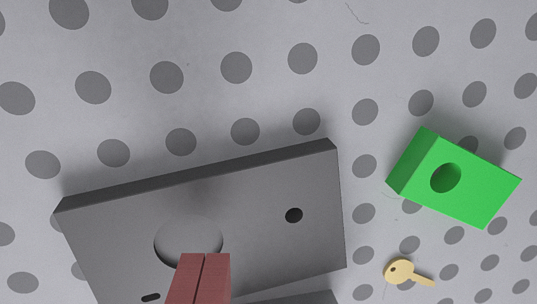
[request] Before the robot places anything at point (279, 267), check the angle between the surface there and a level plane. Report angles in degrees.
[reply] 0 deg
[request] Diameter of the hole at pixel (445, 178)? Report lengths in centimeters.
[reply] 1.9 centimetres
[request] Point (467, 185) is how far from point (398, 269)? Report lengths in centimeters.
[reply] 7.4 centimetres
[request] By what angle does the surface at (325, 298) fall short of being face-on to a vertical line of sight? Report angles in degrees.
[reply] 90 deg
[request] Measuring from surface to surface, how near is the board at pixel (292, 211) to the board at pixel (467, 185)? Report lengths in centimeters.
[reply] 3.2 centimetres
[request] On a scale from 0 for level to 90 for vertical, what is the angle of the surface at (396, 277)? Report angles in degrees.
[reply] 0 deg
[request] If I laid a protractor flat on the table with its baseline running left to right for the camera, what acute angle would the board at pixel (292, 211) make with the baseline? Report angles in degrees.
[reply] 9 deg
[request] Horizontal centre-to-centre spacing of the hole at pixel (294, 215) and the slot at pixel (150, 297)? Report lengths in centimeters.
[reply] 9.1 centimetres
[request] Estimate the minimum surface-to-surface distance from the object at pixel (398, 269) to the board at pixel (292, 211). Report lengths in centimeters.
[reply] 3.8 centimetres
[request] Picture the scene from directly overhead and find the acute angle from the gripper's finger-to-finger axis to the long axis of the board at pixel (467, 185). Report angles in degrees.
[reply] 27 deg
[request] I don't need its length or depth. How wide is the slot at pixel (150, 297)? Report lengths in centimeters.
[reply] 0.5 centimetres
